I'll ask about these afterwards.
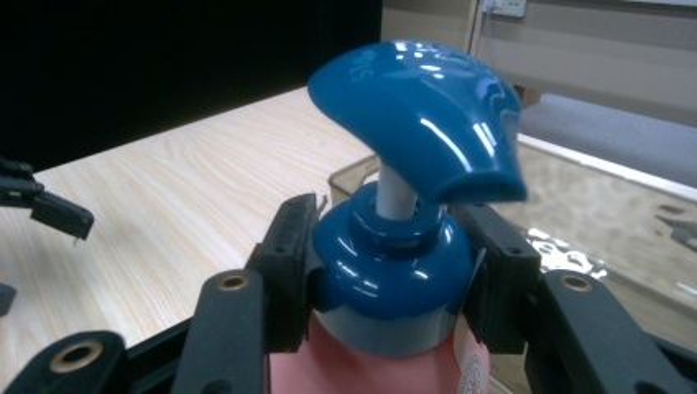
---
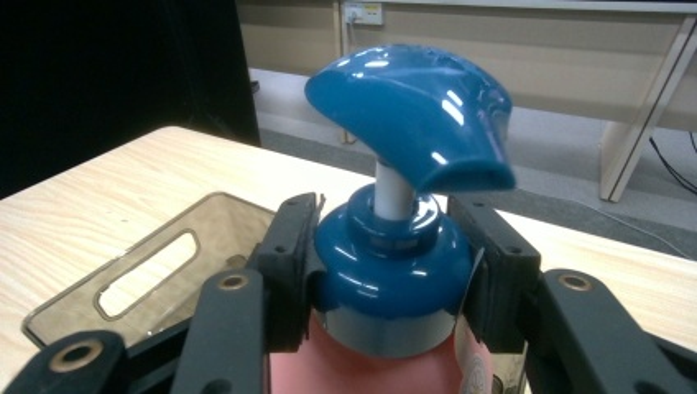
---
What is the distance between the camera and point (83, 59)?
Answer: 1015 millimeters
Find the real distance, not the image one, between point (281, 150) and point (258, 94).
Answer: 898 millimeters
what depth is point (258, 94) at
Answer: 2622 millimeters
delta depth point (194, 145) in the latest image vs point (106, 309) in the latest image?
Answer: 246 millimeters
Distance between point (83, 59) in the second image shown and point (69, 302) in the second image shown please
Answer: 1081 millimeters
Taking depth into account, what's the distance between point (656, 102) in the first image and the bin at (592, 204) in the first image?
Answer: 1327 millimeters
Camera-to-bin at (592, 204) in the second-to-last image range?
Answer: 276 millimeters
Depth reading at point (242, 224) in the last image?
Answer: 319 millimeters
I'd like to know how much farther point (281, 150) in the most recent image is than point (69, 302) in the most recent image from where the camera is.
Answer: 1711 millimeters
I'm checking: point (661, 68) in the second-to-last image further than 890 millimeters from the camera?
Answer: yes
